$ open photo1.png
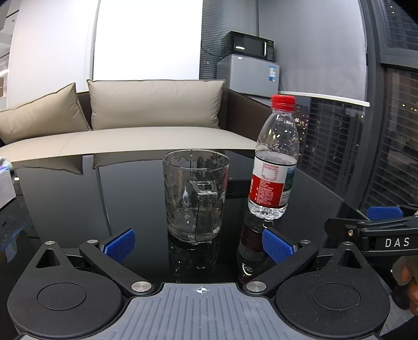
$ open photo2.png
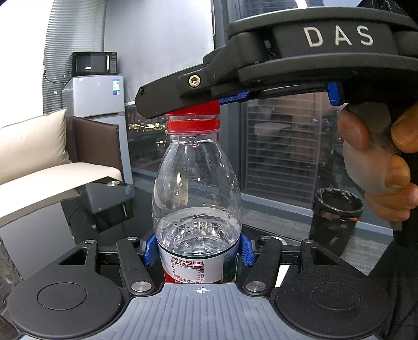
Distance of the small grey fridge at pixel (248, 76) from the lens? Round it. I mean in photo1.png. 5 ft
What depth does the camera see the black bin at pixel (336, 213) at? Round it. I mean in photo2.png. 2 ft
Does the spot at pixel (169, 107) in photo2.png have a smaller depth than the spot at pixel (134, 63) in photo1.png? yes
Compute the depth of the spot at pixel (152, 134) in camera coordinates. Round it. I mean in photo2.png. 5 ft
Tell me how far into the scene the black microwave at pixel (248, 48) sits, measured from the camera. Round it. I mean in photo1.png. 5 ft
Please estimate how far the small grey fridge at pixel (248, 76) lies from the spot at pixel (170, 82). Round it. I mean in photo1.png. 2 ft
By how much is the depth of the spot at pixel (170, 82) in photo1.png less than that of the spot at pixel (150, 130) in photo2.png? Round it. 1 ft
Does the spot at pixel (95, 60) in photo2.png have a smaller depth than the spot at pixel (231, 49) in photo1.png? yes
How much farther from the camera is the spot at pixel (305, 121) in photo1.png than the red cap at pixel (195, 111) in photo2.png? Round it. 4 ft
